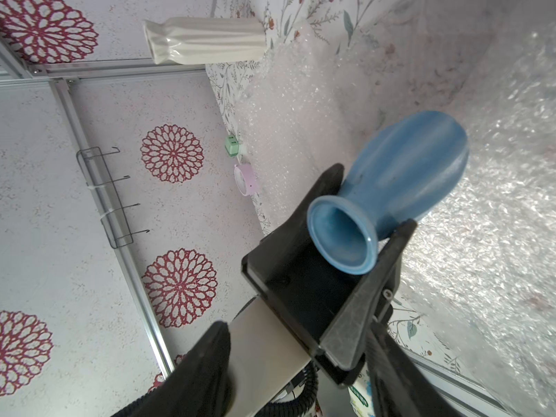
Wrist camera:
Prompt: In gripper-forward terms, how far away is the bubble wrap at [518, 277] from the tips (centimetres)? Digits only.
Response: 10.1

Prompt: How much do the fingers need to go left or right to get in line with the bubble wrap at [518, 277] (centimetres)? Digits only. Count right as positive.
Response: +20.0

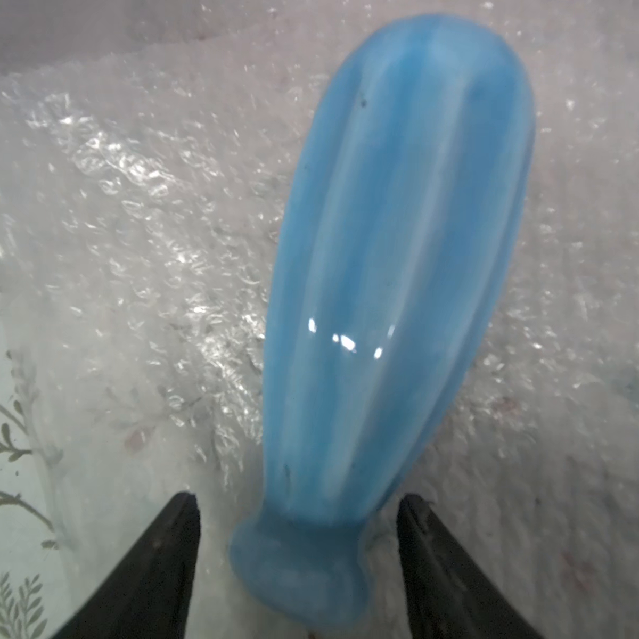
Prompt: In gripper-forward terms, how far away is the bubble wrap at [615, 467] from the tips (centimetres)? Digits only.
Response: 1.3

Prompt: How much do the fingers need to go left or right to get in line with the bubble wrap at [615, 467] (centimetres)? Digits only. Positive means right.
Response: +9.3

